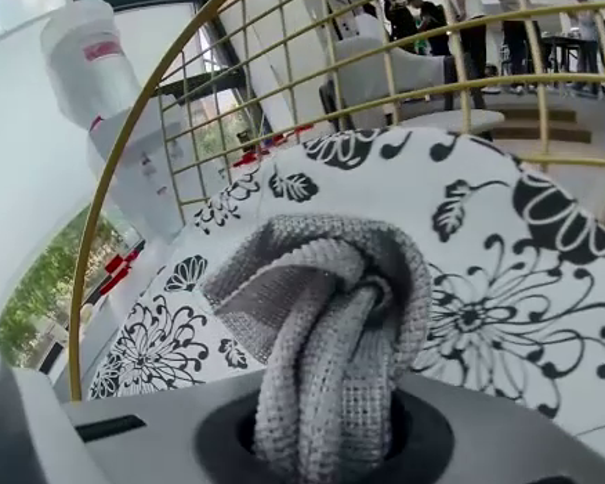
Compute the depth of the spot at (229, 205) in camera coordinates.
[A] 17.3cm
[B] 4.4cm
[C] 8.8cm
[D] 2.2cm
A
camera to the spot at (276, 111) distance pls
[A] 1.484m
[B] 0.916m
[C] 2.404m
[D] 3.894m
A
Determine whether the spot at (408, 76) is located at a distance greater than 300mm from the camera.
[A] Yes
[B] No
A
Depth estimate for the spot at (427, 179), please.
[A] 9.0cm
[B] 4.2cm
A
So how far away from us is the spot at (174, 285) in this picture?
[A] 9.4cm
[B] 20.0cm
B
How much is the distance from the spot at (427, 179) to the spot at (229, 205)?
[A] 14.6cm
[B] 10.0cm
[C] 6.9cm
A
